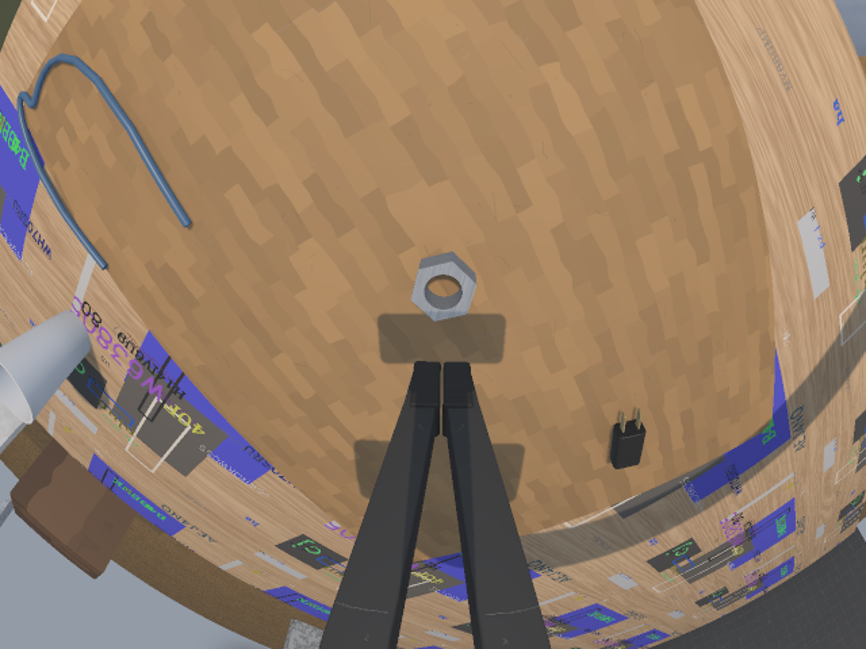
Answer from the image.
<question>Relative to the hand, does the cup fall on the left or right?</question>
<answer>Left.</answer>
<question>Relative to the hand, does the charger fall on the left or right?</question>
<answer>Right.</answer>
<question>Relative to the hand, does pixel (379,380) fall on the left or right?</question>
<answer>Left.</answer>
